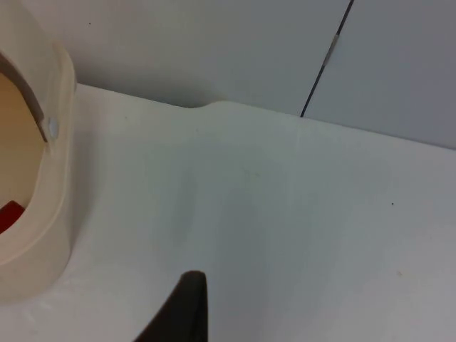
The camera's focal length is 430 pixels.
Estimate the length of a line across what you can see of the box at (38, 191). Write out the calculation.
Physical span ≈ 25.5 cm
Edge pixels: (38, 25), (38, 293)
Apparent span = 293 − 25 = 268 px
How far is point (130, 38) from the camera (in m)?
0.553
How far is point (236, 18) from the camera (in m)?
0.502
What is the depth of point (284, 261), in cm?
50.3
